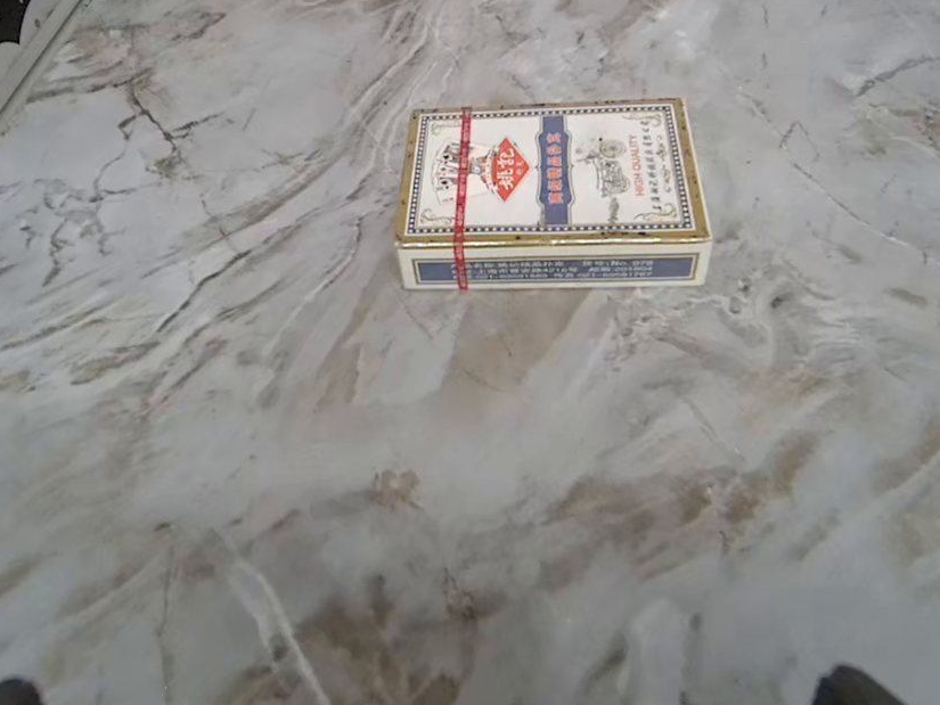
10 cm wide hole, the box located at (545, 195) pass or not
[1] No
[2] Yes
[2]
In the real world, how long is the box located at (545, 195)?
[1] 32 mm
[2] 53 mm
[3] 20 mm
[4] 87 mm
[4]
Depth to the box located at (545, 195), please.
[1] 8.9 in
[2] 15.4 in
[1]
